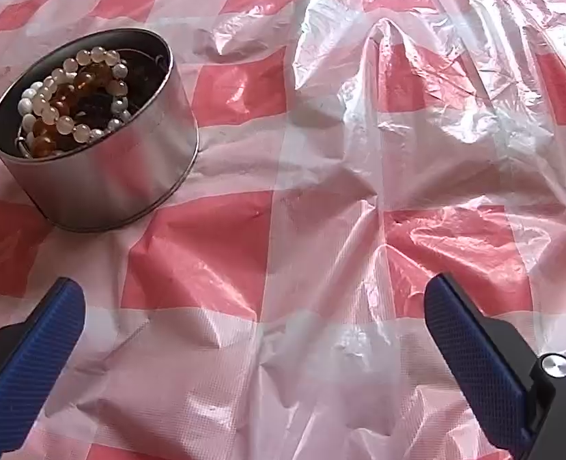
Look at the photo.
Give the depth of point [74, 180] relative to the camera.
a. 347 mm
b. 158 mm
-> b.
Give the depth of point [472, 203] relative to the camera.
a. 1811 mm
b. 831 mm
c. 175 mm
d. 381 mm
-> c.
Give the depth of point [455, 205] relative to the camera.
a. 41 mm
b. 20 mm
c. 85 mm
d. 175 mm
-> d.
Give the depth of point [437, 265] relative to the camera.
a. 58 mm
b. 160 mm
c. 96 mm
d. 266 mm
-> b.
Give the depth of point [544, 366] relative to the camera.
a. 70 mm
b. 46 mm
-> a.
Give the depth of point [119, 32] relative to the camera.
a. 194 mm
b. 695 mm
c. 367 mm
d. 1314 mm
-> a.
